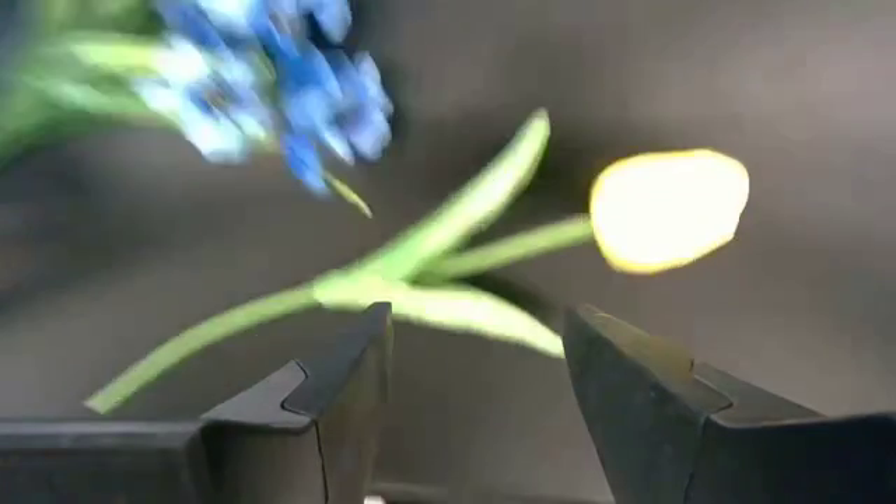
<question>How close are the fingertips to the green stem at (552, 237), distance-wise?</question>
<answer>About 86 millimetres from the green stem at (552, 237).</answer>
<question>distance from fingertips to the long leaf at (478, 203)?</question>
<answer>Around 76 millimetres to the long leaf at (478, 203).</answer>
